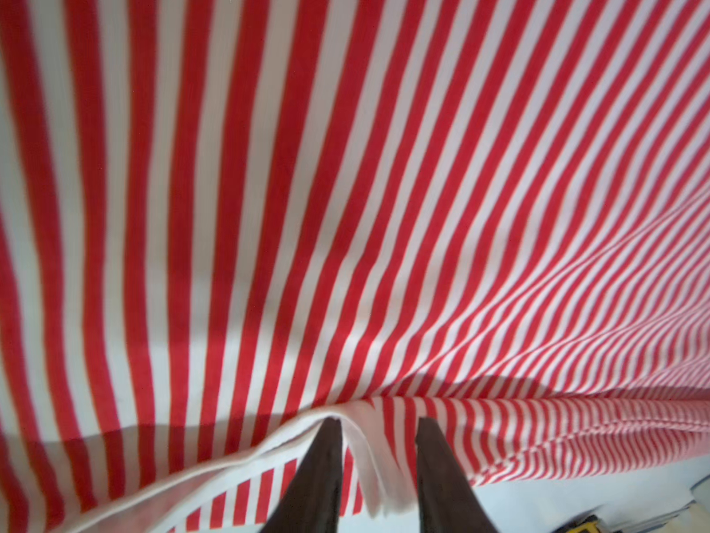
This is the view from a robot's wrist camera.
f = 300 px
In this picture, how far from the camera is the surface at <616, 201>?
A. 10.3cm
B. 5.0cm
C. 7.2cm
A. 10.3cm
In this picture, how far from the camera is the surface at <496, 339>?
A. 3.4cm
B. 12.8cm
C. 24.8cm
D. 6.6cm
B. 12.8cm
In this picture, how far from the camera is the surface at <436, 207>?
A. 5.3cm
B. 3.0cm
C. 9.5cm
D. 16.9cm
C. 9.5cm
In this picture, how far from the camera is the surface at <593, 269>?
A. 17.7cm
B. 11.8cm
B. 11.8cm
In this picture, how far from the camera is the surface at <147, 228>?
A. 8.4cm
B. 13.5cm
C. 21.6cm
A. 8.4cm
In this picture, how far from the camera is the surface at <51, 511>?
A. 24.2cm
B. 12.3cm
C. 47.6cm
B. 12.3cm
